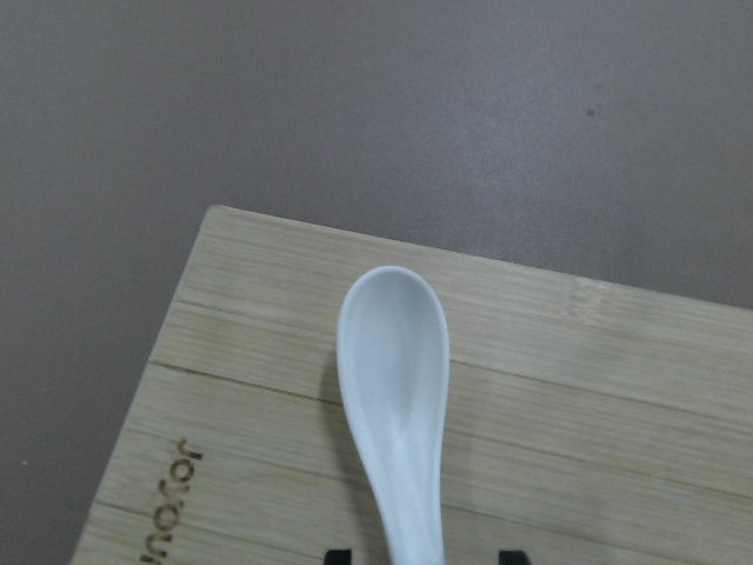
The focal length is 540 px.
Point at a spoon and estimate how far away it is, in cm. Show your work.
Location: (393, 341)
Edges: (346, 415), (444, 415)
Apparent size = 444 - 346 = 98 px
True size ≈ 3.0 cm
Depth = focal length * true size / apparent size = 540 * 3.0 / 98 = 16.5 cm
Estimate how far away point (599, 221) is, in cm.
22.3
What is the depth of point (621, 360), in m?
0.183
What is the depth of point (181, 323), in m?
0.188
